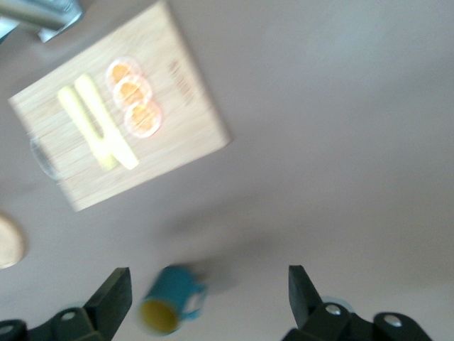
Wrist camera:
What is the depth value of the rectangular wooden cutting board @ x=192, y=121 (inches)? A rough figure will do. It's about 18 in away.
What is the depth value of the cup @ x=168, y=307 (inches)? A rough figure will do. It's about 19 in away.
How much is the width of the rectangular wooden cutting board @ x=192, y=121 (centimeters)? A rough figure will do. Roughly 23 cm.
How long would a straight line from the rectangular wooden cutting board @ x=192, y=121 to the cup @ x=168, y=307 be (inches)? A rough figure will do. roughly 13 in
